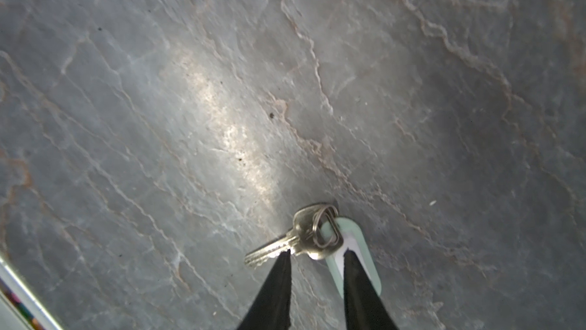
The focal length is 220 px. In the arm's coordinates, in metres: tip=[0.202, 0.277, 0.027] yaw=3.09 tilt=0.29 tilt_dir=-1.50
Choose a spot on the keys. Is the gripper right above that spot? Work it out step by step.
Keys: pixel (298, 238)
Where the gripper would land: (314, 242)
Offset right in the picture ≈ -0.009 m
Offset up in the picture ≈ 0.002 m
Picture right, in the arm's axes = (cos(yaw), sin(yaw)) = (cos(3.09), sin(3.09)) = (-0.999, 0.052)
Picture up, in the arm's axes = (-sin(yaw), cos(yaw)) = (-0.052, -0.999)
Move = offset right · picture right + offset up · picture up = -0.009 · (-0.999, 0.052) + 0.002 · (-0.052, -0.999) = (0.009, -0.002) m
Target = tip + move = (0.202, 0.277) + (0.009, -0.002) = (0.211, 0.275) m
Length of the move = √(0.009² + (-0.002)²) = 0.009 m
Lined up (within 0.02 m)? 0.009 < 0.02, so yes
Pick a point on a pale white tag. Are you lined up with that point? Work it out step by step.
Pale white tag: pixel (359, 256)
Where the gripper would land: (314, 242)
Offset right in the picture ≈ 0.022 m
Offset up in the picture ≈ -0.008 m
Picture right, in the arm's axes = (cos(yaw), sin(yaw)) = (cos(3.09), sin(3.09)) = (-0.999, 0.052)
Picture up, in the arm's axes = (-sin(yaw), cos(yaw)) = (-0.052, -0.999)
Move = offset right · picture right + offset up · picture up = 0.022 · (-0.999, 0.052) + (-0.008) · (-0.052, -0.999) = (-0.022, 0.009) m
Target = tip + move = (0.202, 0.277) + (-0.022, 0.009) = (0.180, 0.286) m
Length of the move = √((-0.022)² + 0.009²) = 0.024 m
Lined up (within 0.02 m)? 0.024 ≥ 0.02, so no
